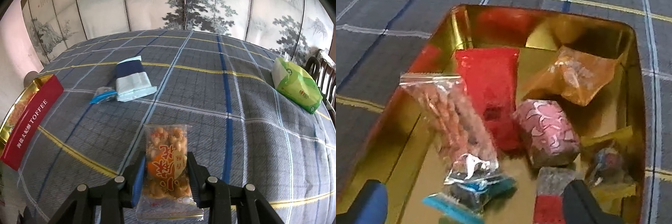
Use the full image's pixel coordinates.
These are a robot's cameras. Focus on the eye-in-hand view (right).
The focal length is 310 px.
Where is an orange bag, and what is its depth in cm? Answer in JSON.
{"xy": [577, 73], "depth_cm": 24.1}
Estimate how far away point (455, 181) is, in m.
0.195
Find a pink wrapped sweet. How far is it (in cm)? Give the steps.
Pixel: (547, 133)
Edges: (523, 140), (571, 124)
Span in pixels = sqrt((571 - 523)^2 + (140 - 124)^2) = 51 px
True span: about 3.7 cm
Depth = focal length * true span / span in pixels = 310 * 3.7 / 51 = 22.5 cm
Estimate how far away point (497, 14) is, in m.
0.287
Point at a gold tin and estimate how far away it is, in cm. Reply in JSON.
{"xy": [396, 161], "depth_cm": 23.9}
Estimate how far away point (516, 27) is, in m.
0.292
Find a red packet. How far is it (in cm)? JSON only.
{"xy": [489, 85], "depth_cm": 26.5}
